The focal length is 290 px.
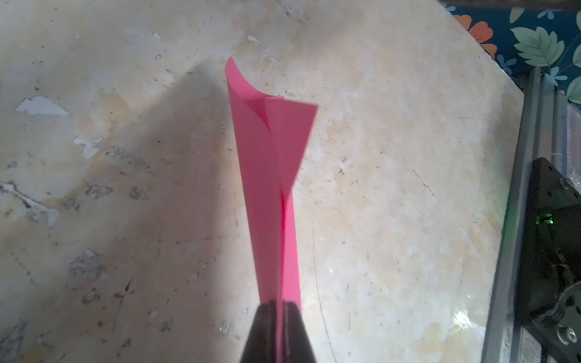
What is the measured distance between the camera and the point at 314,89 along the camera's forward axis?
23.4 cm

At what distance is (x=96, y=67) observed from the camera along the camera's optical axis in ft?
0.524

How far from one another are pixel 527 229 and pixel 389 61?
0.205 m

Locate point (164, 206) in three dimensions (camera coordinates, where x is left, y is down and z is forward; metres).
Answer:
(0.067, 0.012, 0.155)

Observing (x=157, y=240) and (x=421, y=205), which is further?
(x=421, y=205)

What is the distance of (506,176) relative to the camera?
0.325m

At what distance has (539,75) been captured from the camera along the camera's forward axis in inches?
18.65

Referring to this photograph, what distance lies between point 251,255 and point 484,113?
33.6cm

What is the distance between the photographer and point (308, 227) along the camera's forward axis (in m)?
0.192

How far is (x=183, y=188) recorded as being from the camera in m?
0.162

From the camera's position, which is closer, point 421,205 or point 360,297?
point 360,297

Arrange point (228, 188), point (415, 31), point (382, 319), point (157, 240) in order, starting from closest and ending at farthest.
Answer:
1. point (157, 240)
2. point (228, 188)
3. point (382, 319)
4. point (415, 31)

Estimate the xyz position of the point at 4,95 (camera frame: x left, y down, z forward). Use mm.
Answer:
(141, -40, 136)

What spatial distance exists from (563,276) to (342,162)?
223mm

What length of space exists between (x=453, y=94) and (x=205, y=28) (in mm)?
285

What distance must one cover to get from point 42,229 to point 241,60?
0.151 meters

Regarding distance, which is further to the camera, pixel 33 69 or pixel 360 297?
pixel 360 297

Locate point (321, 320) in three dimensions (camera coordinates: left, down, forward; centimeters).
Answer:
(-1.7, 7.4, 17.7)

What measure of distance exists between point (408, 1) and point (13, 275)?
1.474 ft

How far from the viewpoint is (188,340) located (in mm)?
143

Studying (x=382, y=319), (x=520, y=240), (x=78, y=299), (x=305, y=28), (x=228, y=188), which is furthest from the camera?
(x=520, y=240)

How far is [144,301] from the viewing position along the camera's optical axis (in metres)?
0.139

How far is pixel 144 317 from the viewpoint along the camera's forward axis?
0.137 meters
